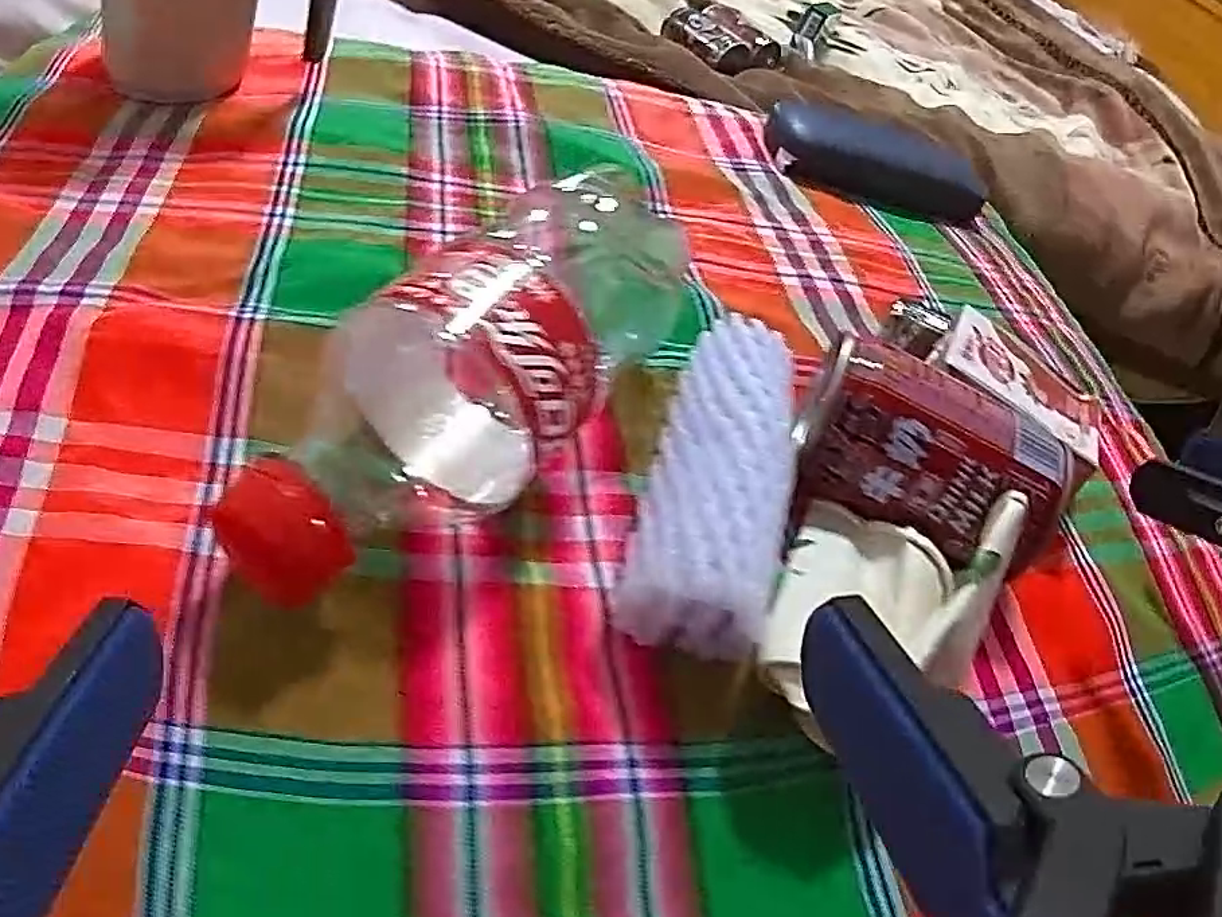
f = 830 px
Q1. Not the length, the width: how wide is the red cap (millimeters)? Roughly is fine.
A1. Around 28 mm, I'd say.

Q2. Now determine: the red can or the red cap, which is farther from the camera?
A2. The more distant is the red can.

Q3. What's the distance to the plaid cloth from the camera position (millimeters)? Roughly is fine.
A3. Depth: 143 mm.

